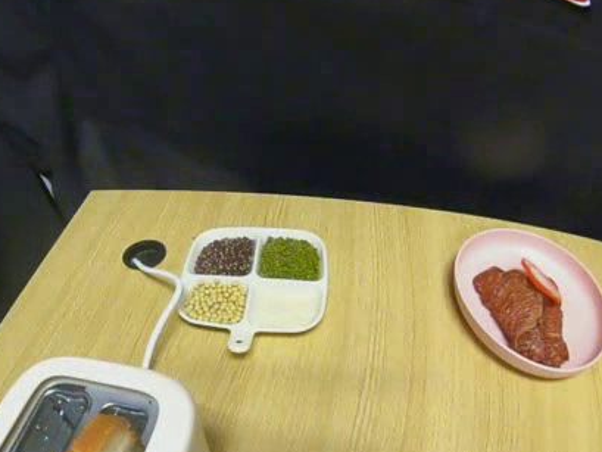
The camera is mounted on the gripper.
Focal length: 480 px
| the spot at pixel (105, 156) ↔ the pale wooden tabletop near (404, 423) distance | 31.0 in |
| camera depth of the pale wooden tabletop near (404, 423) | 15.5 in |
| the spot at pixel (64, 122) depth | 33.7 in |
